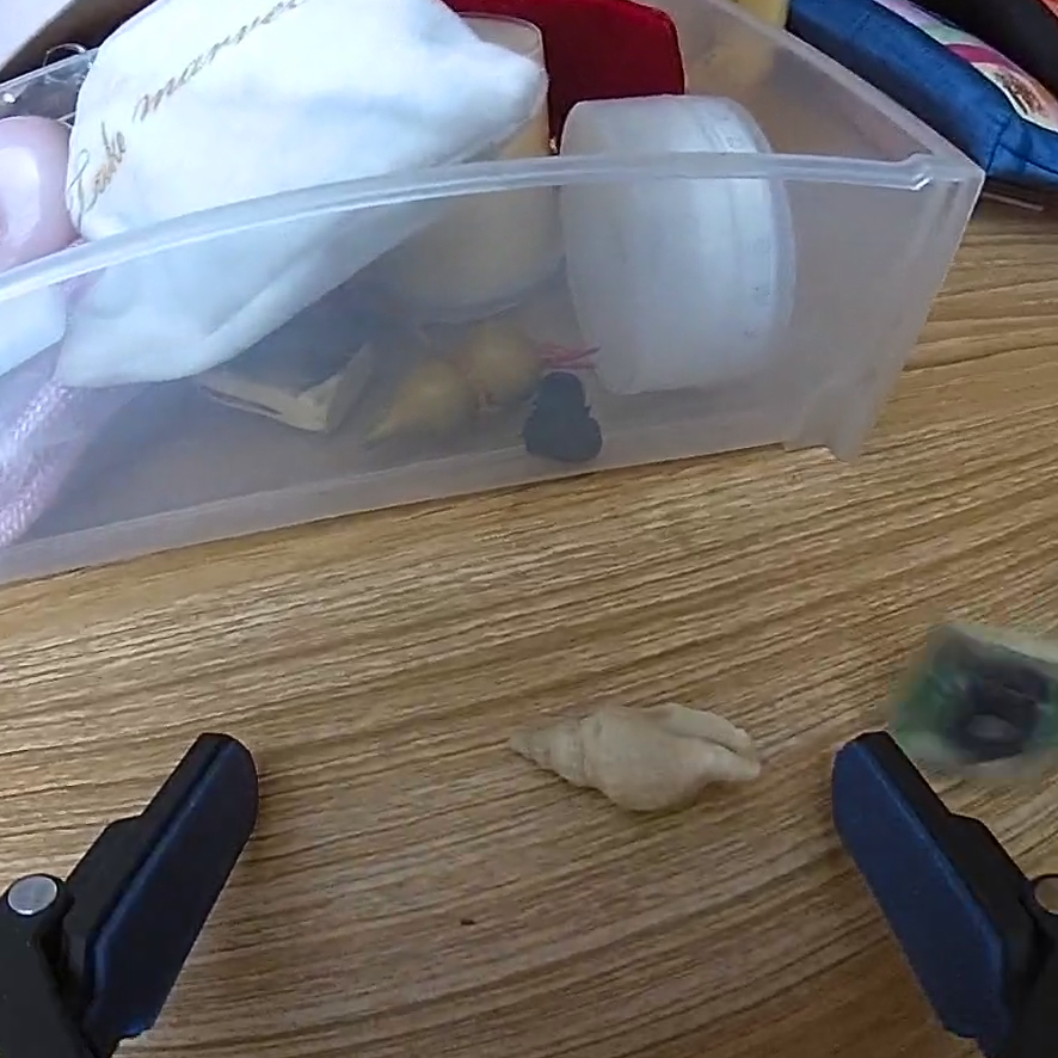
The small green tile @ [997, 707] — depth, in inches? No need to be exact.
I'd say 5 inches.
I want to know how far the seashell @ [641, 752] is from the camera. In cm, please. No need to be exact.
Looks like 11 centimetres.
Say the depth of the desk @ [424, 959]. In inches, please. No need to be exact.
The camera is 4 inches from the desk @ [424, 959].
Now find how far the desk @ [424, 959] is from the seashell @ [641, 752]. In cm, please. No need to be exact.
Around 5 centimetres, point to point.
